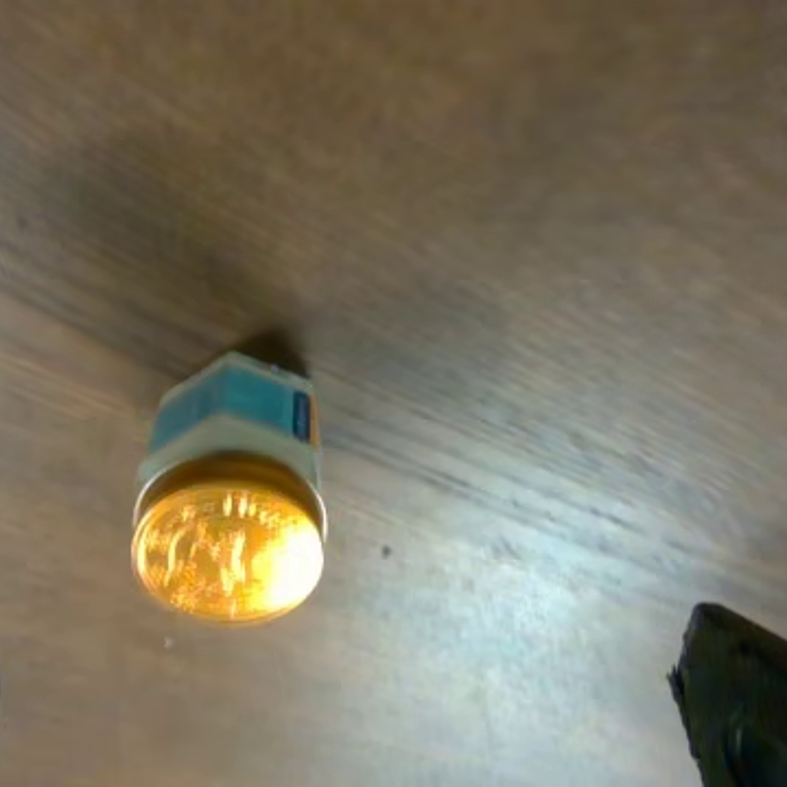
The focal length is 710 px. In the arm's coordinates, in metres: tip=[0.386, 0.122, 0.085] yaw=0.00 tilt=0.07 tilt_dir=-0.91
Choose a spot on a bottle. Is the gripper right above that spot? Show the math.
Bottle: at (232, 514)
Spot straight below the gripper: (324, 340)
Offset right in the image ~ -0.019 m
Offset up in the image ~ -0.016 m
Image right, in the arm's axes = (cos(yaw), sin(yaw)) = (cos(0.00), sin(0.00)) = (1.000, 0.000)
Image up, in the arm's axes = (-sin(yaw), cos(yaw)) = (0.000, 1.000)
Move = offset right * image right + offset up * image up = -0.019 * (1.000, 0.000) + (-0.016) * (0.000, 1.000) = (-0.019, -0.016) m
New position = tip + move = (0.386, 0.122) + (-0.019, -0.016) = (0.367, 0.106) m
Length of the move = sqrt((-0.019)**2 + (-0.016)**2) = 0.025 m
Lined up (within 0.02 m)? 0.025 >= 0.02, so no
